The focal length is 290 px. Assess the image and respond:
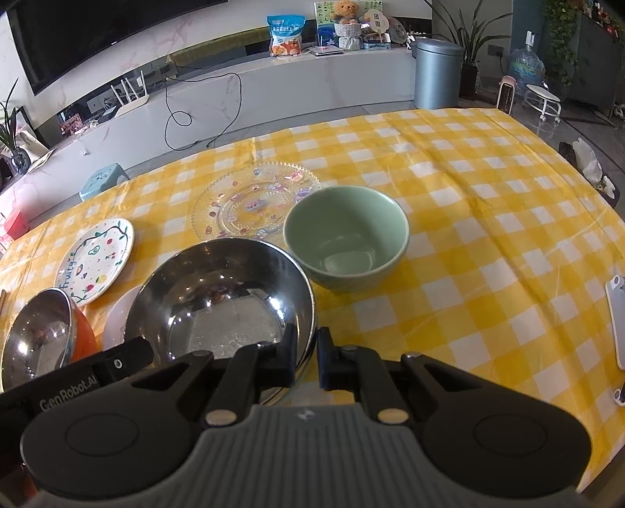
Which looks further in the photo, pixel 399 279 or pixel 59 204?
pixel 59 204

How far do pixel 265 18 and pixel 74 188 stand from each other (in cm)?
142.2

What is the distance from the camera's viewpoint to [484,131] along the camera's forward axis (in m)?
0.399

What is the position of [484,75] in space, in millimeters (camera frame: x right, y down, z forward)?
(1297, -1377, 1520)

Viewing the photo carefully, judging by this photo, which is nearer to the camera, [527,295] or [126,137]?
[527,295]

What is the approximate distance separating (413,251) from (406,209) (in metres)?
0.058

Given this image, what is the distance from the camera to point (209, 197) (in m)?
0.351

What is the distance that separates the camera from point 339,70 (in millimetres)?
1218

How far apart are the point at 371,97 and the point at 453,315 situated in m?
1.480

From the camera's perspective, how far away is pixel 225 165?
39.9 centimetres

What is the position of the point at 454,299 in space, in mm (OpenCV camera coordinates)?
(125, 31, 226)

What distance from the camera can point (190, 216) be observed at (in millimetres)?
336

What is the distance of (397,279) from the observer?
0.813 ft

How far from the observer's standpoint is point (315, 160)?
1.224 feet

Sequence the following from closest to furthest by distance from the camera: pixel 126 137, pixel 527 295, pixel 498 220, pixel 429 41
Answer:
pixel 527 295, pixel 498 220, pixel 429 41, pixel 126 137

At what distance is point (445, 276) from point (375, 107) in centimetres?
141.9

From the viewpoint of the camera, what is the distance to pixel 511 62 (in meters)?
1.370

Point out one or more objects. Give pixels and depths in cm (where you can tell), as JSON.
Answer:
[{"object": "pale green bowl", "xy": [348, 235], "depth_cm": 26.2}, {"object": "orange-sided steel bowl", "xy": [39, 340]}, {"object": "clear glass plate", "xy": [254, 207]}]
